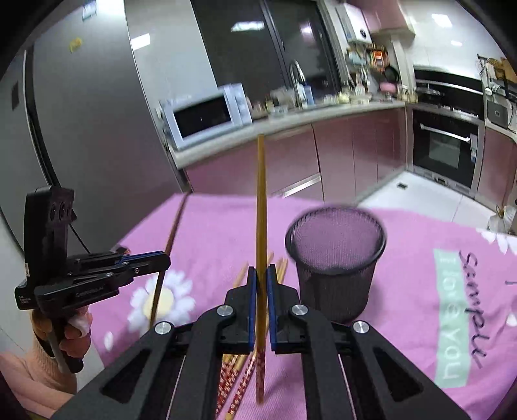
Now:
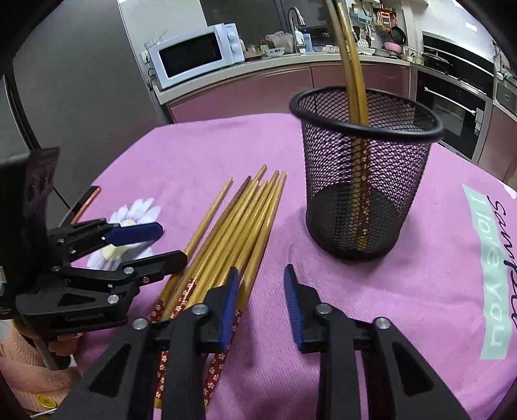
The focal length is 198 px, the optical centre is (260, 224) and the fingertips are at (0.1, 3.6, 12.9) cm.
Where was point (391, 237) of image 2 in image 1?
[359, 304]
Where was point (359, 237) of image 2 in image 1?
[333, 309]
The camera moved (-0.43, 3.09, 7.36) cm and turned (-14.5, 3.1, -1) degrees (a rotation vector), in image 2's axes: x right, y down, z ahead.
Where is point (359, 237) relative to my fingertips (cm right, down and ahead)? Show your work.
Match in image 1: (333, 309)
Lens distortion: noticeable, but triangulation still works here
With the camera's turn undone = (333, 309) rotated by (14.5, -3.1, 1) degrees = (315, 255)
Shift in x = 315 − 359 = -44 px
Pixels from centre = 315 − 260 = 55 px
Depth = (focal length × move right − pixels from centre × move ahead) ÷ shift = (198 × (-0.43) − 55 × 7.36) ÷ (-44) = (-85.14 − 404.8) ÷ (-44) = -489.94 ÷ (-44) = 11.1 cm
Right of the camera ≈ 6.0 cm
Down from the camera ≈ 0.8 cm
From the fingertips = (right, down, depth) − fingertips = (6.0, 0.8, 11.1) − (0.1, 3.6, 12.9) = (5.9, -2.8, -1.8) cm
Between the fingers? no
